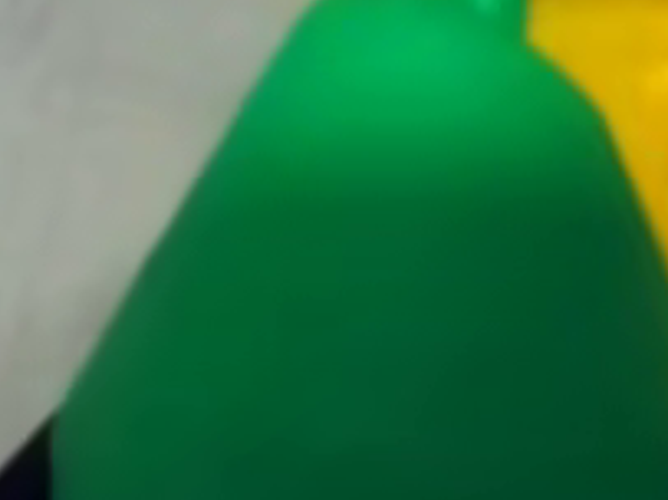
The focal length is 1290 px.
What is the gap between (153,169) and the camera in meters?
0.330

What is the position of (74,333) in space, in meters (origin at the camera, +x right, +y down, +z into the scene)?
(-0.066, 0.021, 0.320)

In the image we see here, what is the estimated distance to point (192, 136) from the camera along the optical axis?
1.088ft

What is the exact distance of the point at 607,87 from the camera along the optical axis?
0.331m

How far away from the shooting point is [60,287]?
0.322 metres

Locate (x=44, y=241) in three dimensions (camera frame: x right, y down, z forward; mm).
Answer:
(-75, -2, 325)

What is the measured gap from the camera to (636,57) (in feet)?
1.089

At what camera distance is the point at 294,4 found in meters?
0.340

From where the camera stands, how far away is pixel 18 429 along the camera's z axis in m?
0.314

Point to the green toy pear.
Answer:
(396, 432)

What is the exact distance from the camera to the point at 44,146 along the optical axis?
0.331m
